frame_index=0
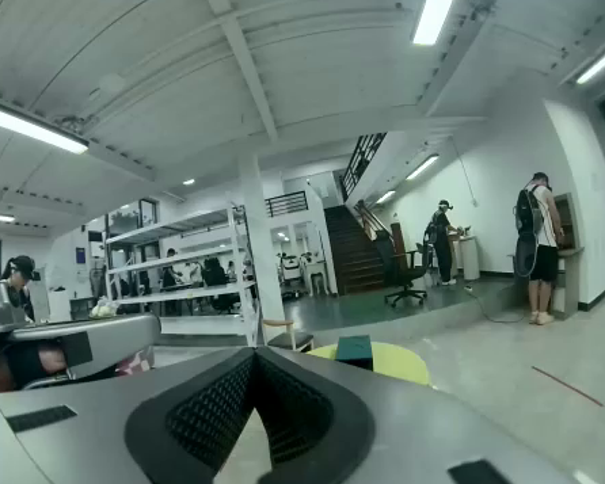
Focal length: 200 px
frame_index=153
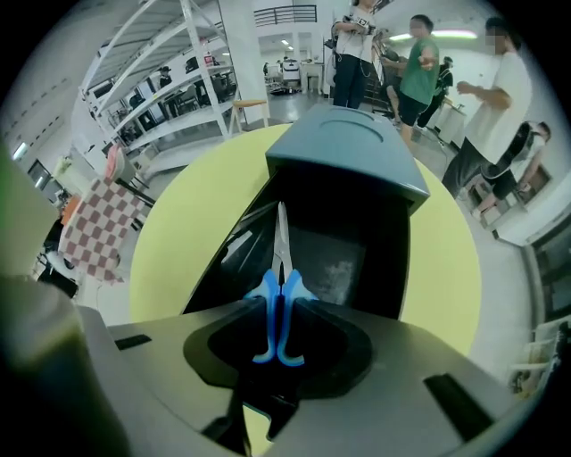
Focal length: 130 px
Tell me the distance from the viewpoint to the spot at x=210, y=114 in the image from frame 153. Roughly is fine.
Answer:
0.8 metres.
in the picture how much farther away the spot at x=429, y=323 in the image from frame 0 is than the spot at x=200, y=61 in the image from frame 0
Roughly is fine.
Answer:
Around 1.1 metres, I think.
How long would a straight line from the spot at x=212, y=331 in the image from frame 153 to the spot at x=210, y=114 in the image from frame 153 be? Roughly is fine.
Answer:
Straight line: 1.4 metres.
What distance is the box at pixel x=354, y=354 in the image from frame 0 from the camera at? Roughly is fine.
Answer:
It's about 0.8 metres away.
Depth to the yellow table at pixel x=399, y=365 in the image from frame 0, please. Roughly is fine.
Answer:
Estimated at 0.7 metres.
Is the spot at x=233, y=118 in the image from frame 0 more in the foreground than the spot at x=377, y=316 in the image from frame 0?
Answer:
Yes.
